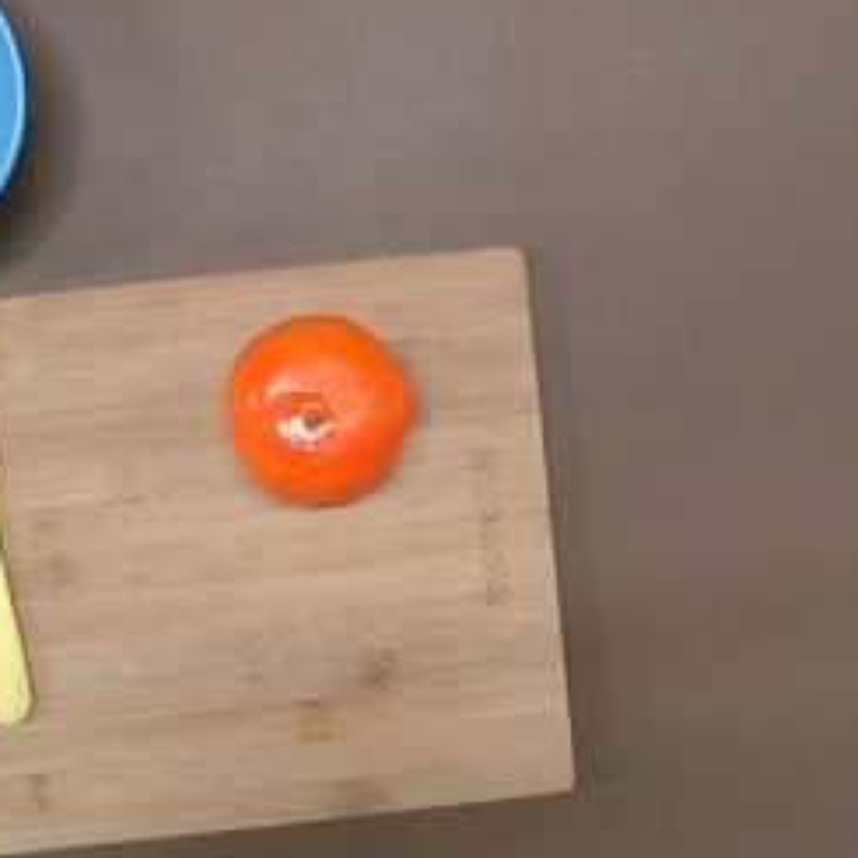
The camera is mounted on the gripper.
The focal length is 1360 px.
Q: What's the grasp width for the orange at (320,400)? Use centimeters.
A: I'd say 7.0 centimeters.
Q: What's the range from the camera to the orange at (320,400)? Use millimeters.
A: It's about 516 millimeters away.
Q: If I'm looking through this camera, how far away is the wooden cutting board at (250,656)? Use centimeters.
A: Looks like 58.1 centimeters.
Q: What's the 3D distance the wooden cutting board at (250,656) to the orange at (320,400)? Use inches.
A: Somewhere around 5.1 inches.
